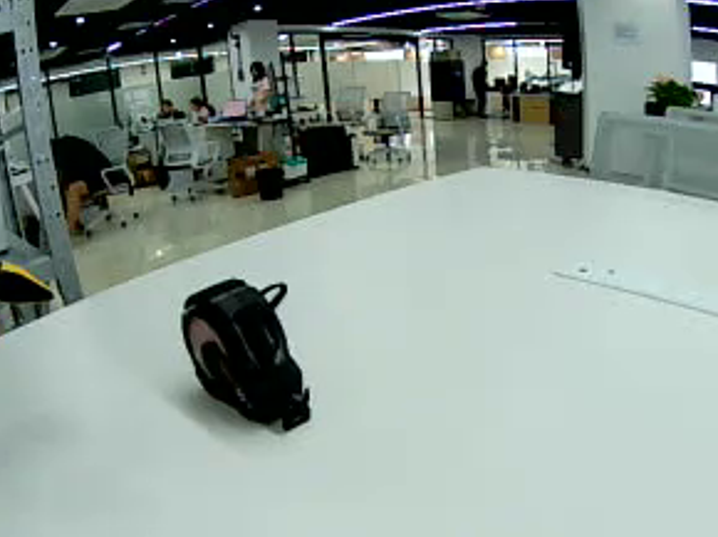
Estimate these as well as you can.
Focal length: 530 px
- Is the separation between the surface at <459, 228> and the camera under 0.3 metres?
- no
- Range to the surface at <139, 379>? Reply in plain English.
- Looking through the camera, the surface at <139, 379> is about 0.40 metres away.
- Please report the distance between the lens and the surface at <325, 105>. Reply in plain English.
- The image puts the surface at <325, 105> at a depth of 5.70 metres.
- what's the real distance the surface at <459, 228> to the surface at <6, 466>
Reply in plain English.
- The distance from the surface at <459, 228> to the surface at <6, 466> is 0.63 metres.
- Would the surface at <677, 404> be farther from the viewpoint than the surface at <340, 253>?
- no
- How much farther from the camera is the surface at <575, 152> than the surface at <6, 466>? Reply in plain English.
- The additional distance from the camera to the surface at <575, 152>, beyond the surface at <6, 466>, is 4.82 metres.
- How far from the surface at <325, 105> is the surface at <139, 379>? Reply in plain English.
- Between the surface at <139, 379> and the surface at <325, 105>, the distance is 5.65 metres.
